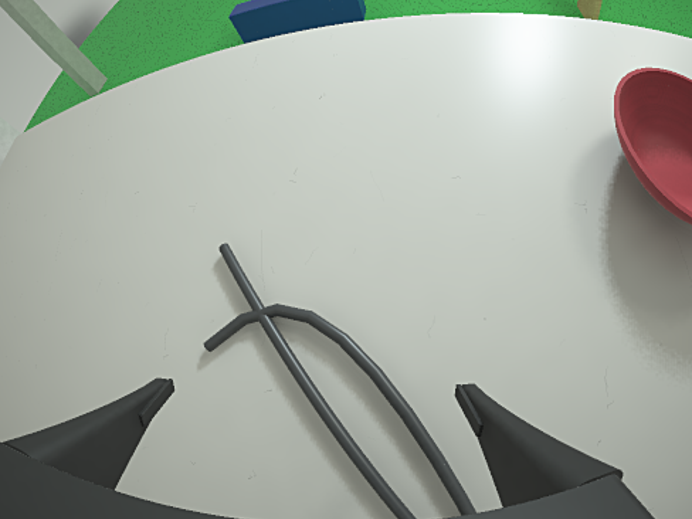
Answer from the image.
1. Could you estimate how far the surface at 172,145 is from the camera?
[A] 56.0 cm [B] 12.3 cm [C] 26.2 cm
C
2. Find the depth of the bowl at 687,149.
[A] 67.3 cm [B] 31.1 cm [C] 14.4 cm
C
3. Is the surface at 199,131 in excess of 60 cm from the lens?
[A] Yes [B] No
B
